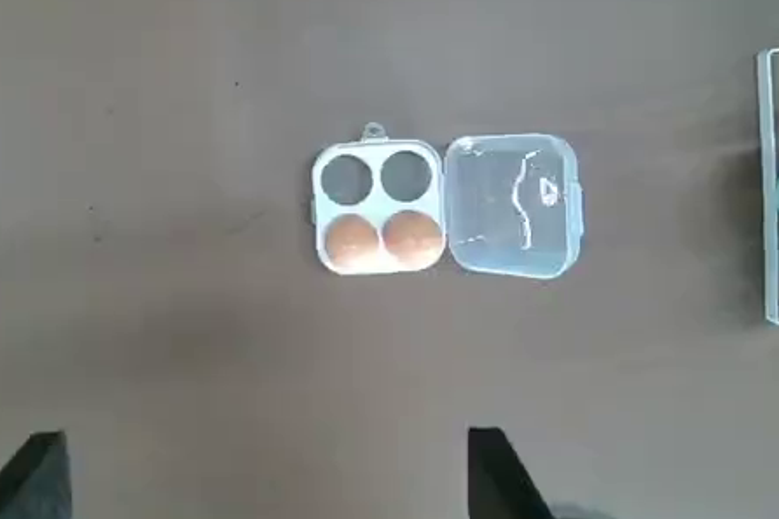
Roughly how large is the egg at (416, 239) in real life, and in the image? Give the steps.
Actual span ≈ 4.7 cm
Endpoints: (392, 216), (436, 259)
Span in pixels = √((436 - 392)² + (259 - 216)²) = 62 px
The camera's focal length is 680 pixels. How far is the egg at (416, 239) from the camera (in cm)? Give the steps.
Distance = focal length × actual span / span in pixels = 680 × 4.7 / 62 = 51.5 cm
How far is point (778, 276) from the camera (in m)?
0.560
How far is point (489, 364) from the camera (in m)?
0.577
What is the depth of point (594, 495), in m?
0.584
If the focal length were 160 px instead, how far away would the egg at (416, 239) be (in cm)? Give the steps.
Distance = focal length × actual span / span in pixels = 160 × 4.7 / 62 = 12.1 cm
